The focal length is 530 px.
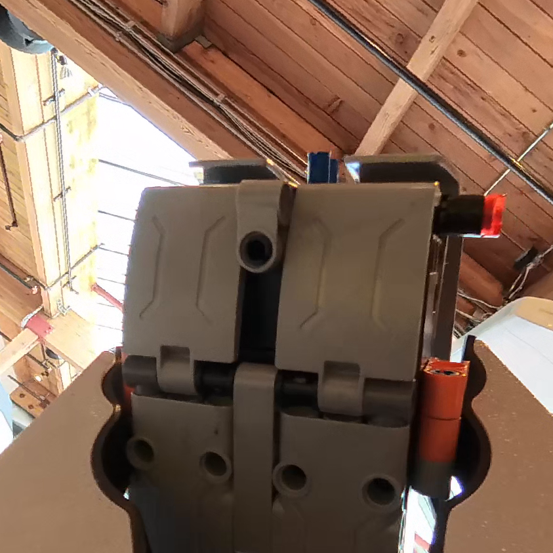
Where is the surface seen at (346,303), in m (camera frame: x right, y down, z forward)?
(0.013, 0.006, 0.093)

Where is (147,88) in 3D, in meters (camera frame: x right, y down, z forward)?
(-0.671, -0.942, 3.136)

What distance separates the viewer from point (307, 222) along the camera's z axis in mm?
98

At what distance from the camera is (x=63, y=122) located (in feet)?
16.381

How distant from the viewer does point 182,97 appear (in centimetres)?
318.0

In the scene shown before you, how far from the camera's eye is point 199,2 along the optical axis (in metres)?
3.252

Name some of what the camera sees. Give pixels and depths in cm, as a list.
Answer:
- grey brick-built model [267,373]: 9.6 cm
- red pin [441,414]: 9.4 cm

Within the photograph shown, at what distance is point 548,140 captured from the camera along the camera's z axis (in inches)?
103.26

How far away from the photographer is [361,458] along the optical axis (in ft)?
0.296

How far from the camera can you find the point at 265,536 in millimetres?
96

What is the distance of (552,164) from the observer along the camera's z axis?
8.760 feet
